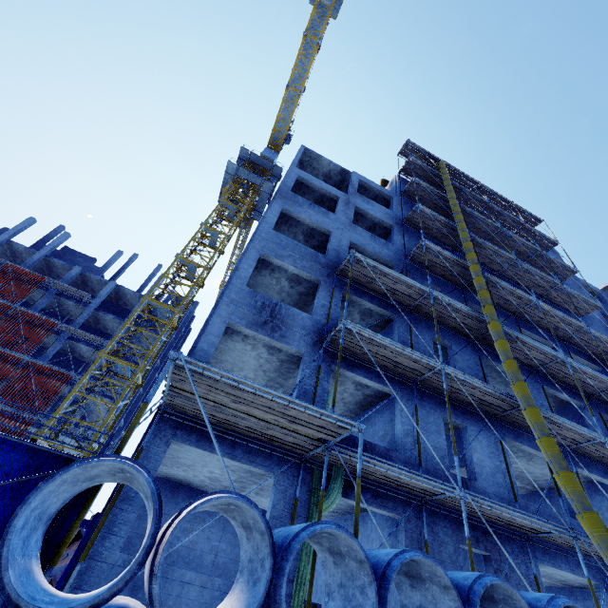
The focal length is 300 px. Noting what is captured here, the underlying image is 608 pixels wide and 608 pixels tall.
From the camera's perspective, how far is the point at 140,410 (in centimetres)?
481

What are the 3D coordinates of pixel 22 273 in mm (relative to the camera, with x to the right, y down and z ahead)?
(-28897, -3167, 31188)

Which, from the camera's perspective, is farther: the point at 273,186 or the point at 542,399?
the point at 273,186

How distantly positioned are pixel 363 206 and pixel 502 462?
15.2 metres

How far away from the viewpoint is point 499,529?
9.87 metres

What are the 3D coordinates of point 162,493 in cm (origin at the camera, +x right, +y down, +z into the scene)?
(-617, 828, 1329)

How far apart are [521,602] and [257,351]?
9669 millimetres

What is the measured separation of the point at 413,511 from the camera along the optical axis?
9062mm

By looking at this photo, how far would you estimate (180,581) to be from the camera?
6.20m

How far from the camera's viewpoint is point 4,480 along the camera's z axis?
3771 mm

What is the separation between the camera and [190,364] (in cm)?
585

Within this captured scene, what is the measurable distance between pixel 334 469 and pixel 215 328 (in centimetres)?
558

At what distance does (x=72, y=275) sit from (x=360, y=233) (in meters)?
33.6

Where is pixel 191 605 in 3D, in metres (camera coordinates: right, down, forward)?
(-2.25, 6.02, 6.07)

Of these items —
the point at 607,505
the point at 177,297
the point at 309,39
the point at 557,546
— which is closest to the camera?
the point at 557,546

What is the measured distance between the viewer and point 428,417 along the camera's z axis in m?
11.4

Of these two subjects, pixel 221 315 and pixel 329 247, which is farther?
pixel 329 247

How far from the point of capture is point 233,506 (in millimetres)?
3654

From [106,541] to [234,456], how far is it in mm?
2931

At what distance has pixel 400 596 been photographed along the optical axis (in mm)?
4496

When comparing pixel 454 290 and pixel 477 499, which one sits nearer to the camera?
pixel 477 499

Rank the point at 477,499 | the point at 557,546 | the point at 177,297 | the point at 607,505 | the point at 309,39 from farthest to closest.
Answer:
the point at 177,297 → the point at 309,39 → the point at 607,505 → the point at 557,546 → the point at 477,499

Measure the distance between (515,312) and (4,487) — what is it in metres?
22.4
